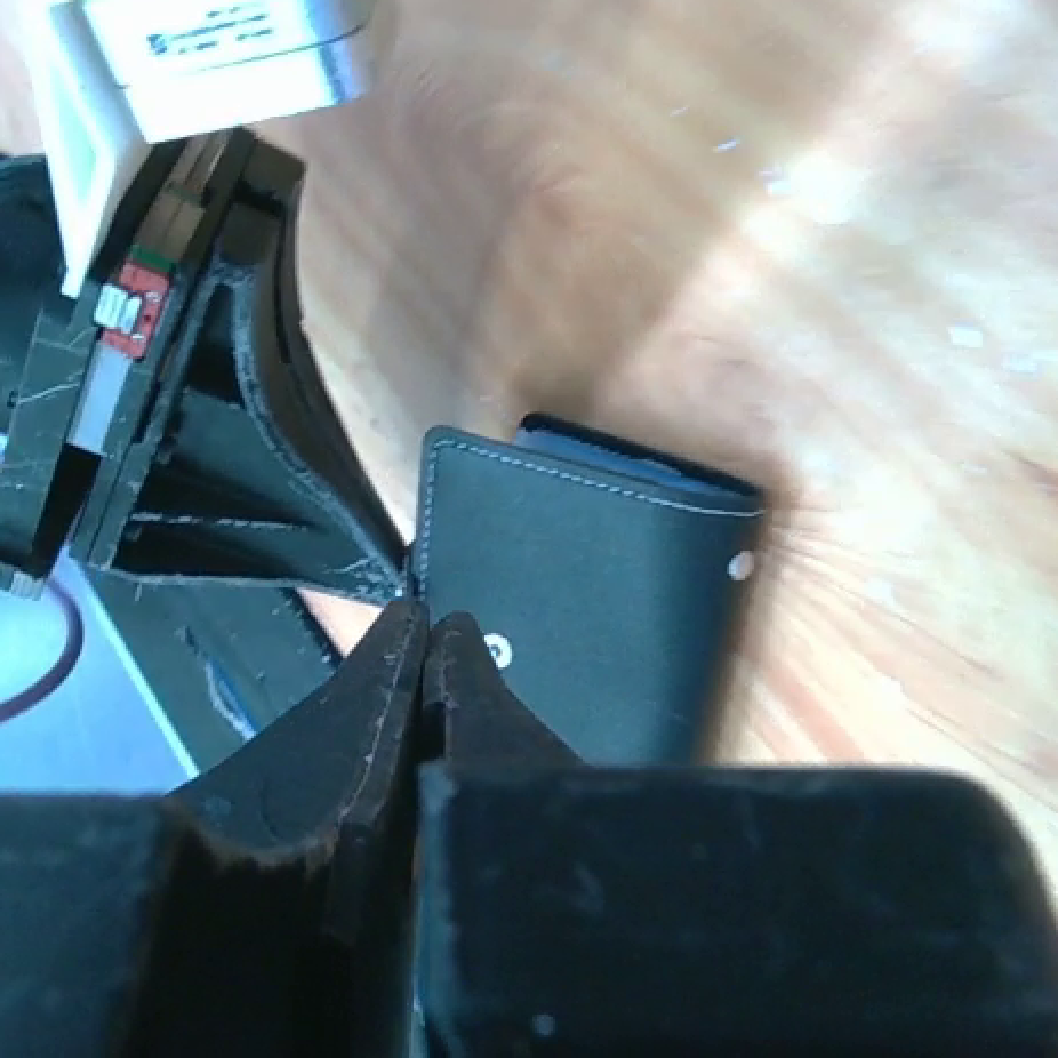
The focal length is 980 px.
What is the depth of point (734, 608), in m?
0.219
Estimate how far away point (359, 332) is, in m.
0.305
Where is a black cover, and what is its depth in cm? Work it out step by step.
Location: (583, 544)
Edges: (417, 544), (731, 635)
Span in pixels = sqrt((731 - 417)^2 + (635 - 544)^2) = 327 px
Physical span: about 8.0 cm
Distance = focal length * physical span / span in pixels = 980 * 8.0 / 327 = 24.0 cm
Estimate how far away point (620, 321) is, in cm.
23.6
